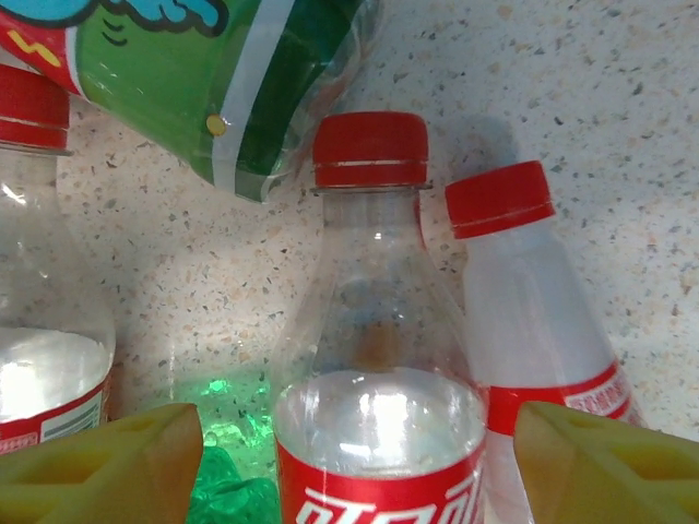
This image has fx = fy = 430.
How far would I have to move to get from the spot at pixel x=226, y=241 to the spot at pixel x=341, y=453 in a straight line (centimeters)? roughly 8.1 centimeters
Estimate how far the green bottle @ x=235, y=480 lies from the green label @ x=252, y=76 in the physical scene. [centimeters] Around 13.3 centimeters, point to point.
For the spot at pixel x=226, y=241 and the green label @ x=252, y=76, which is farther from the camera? That would be the spot at pixel x=226, y=241.
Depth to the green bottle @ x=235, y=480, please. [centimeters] 15.0 centimeters or so.
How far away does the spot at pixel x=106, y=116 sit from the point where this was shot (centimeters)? Maybe 13.7 centimeters.
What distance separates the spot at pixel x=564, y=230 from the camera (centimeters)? Close to 15.1 centimeters.
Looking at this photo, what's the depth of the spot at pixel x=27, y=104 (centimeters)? 10.6 centimeters from the camera.
